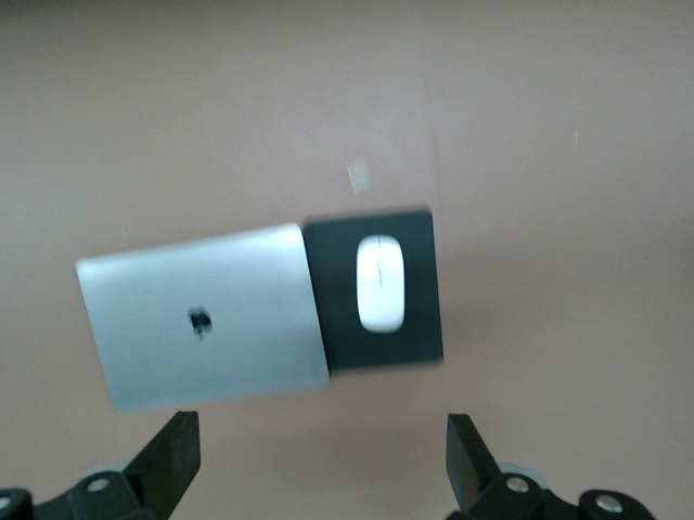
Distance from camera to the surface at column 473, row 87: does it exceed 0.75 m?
No.
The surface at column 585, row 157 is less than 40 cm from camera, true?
No.
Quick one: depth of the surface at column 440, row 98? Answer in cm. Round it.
Roughly 50 cm.
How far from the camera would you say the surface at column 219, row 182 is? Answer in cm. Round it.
Somewhere near 53 cm.
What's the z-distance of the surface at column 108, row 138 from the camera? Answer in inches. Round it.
That's 21 in.
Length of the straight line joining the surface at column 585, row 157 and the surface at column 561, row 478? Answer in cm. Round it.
It's about 44 cm.
